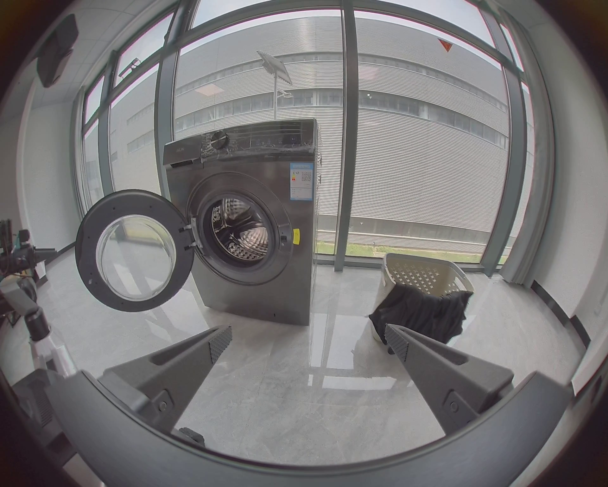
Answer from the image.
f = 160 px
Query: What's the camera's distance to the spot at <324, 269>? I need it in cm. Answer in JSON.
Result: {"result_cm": 122.9}
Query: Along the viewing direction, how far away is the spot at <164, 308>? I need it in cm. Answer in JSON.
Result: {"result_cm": 77.1}
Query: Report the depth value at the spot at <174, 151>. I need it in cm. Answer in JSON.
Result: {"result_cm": 46.0}
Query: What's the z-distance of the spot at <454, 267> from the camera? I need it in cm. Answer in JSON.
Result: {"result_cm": 60.3}
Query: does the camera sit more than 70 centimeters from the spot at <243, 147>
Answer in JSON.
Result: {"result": false}
